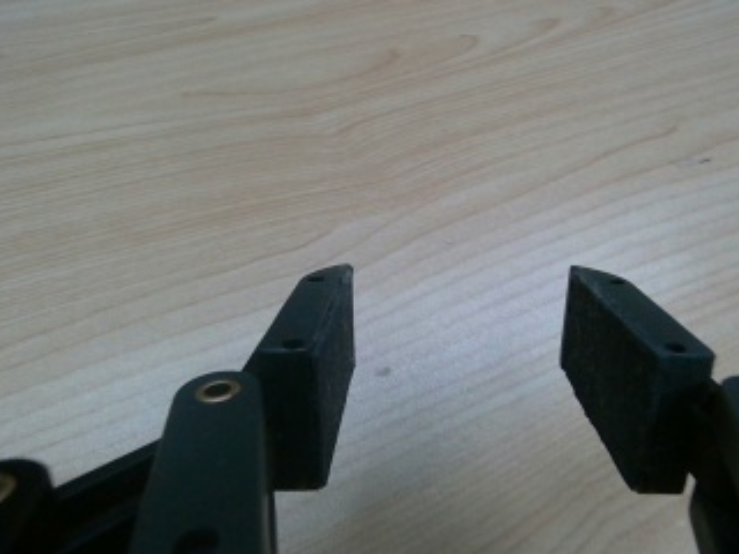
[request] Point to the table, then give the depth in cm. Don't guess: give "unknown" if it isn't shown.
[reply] (407, 139), 20.4 cm
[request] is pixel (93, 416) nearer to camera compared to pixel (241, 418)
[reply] nope
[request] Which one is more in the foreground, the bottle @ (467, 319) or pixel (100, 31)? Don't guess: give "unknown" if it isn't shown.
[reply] unknown
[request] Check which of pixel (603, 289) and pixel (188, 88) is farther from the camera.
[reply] pixel (188, 88)
